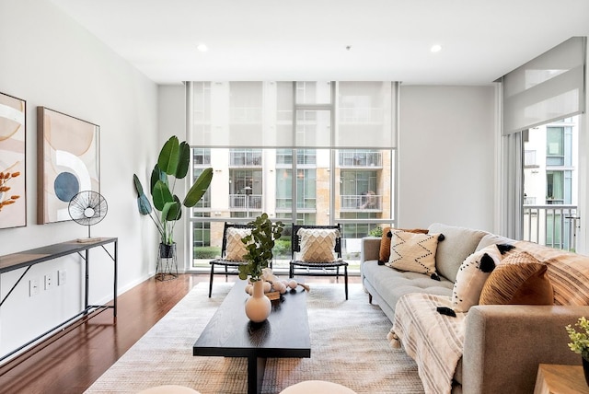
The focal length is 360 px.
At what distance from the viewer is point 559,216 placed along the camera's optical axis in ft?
15.8

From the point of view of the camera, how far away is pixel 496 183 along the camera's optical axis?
5.01 meters

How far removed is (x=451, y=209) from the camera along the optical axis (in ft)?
16.7

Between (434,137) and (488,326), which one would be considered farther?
(434,137)

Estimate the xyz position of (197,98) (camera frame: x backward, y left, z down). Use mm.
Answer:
(-5059, 1365, -1378)

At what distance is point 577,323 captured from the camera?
1492mm

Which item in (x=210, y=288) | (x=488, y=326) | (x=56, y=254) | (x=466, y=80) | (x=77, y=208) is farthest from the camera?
(x=466, y=80)

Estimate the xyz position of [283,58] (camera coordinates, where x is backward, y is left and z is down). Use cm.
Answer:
(-407, 12, -157)

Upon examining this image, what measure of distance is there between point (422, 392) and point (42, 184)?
9.97 feet

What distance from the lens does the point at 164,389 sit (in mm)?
1339

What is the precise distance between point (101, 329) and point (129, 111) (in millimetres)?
2498

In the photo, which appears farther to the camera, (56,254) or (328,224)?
(328,224)

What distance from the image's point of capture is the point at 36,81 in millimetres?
2770

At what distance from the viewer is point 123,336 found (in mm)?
2891

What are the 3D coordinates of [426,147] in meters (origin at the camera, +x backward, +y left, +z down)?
(-5.09, -1.87, -0.70)

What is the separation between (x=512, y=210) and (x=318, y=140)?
9.02 feet

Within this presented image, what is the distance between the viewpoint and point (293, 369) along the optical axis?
2318 mm

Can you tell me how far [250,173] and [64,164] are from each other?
8.18 feet

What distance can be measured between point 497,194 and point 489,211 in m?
0.26

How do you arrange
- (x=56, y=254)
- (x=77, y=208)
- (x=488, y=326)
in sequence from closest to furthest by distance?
(x=488, y=326)
(x=56, y=254)
(x=77, y=208)

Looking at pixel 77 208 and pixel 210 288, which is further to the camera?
pixel 210 288

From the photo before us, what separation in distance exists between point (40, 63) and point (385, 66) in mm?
3475

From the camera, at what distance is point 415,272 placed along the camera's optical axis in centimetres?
320
